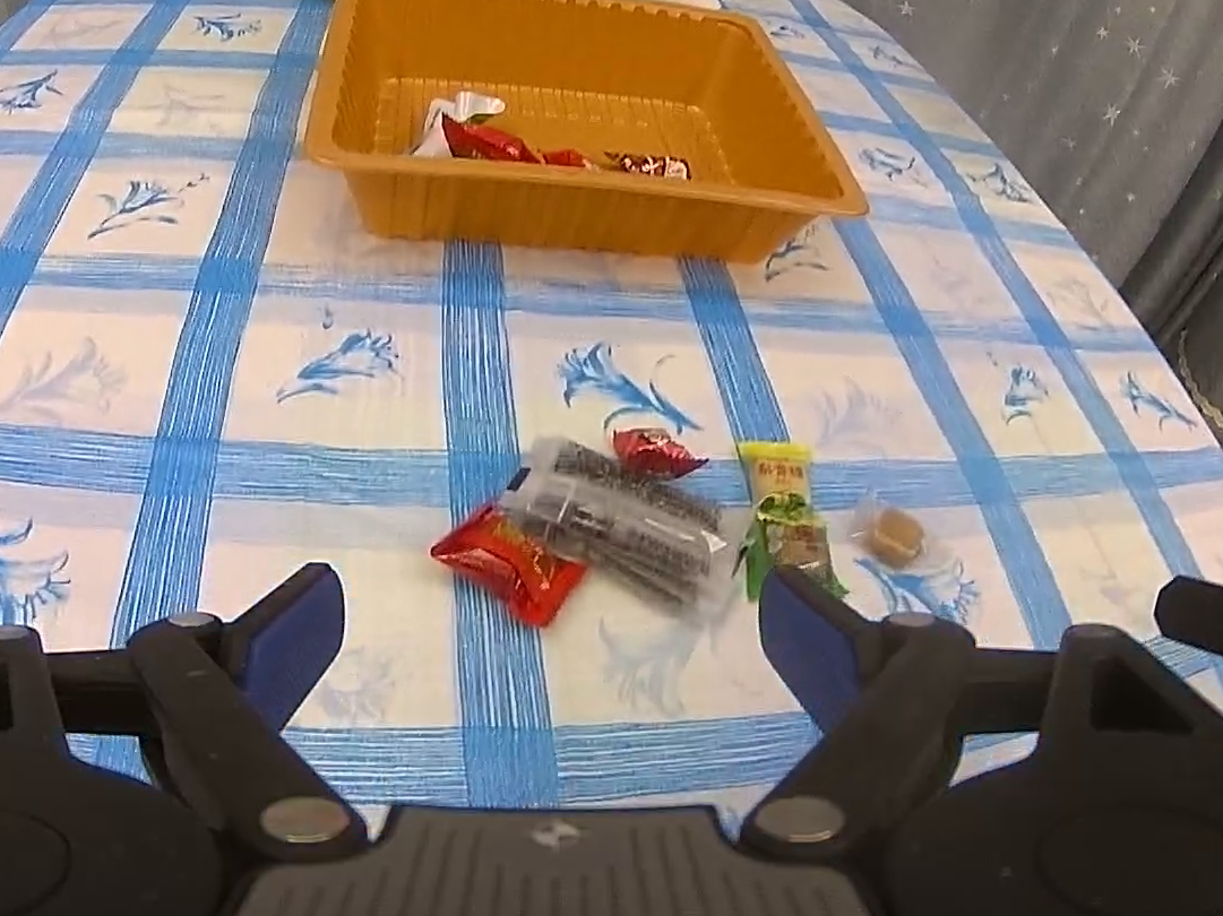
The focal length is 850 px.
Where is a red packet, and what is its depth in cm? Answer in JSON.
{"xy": [509, 563], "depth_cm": 27.5}
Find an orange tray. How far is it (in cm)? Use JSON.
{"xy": [803, 111], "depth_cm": 44.6}
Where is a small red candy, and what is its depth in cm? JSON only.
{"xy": [659, 452], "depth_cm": 31.3}
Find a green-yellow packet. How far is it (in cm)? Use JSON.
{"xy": [786, 524], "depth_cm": 31.1}
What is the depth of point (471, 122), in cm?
44.5
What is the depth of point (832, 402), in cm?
38.1
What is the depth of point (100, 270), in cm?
35.3
